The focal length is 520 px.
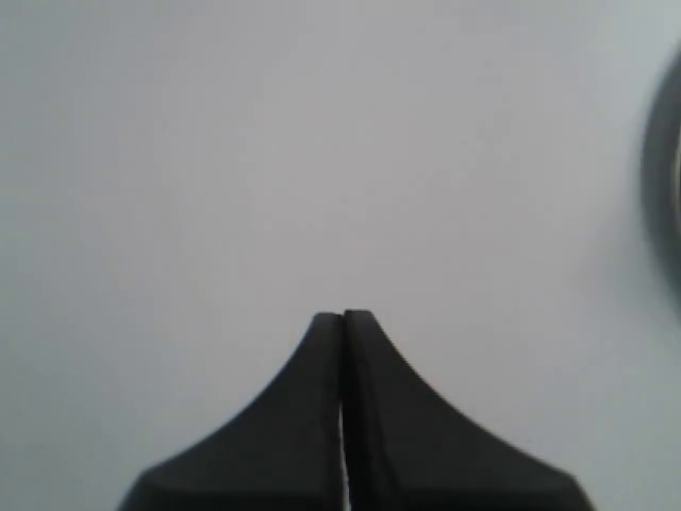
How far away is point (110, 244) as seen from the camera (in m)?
0.311

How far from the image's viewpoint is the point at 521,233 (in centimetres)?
30.0

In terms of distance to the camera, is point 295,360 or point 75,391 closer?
point 295,360

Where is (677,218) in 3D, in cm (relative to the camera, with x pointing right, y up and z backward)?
(18.7, 0.7, -29.2)

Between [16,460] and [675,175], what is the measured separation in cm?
42.3

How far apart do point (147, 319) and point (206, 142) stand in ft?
0.368

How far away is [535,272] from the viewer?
30.2 centimetres

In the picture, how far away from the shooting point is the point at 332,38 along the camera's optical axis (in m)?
0.292

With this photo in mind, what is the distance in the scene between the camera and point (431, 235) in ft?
0.992

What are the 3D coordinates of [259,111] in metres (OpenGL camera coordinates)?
(-0.045, 0.069, -0.298)

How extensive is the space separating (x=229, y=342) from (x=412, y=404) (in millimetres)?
253

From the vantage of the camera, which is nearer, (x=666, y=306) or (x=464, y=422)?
(x=464, y=422)

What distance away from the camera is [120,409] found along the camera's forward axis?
0.323 metres

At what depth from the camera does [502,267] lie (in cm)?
30.3

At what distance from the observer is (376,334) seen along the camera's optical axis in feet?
0.335

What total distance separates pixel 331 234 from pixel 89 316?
15.4 centimetres

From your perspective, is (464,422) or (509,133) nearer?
(464,422)
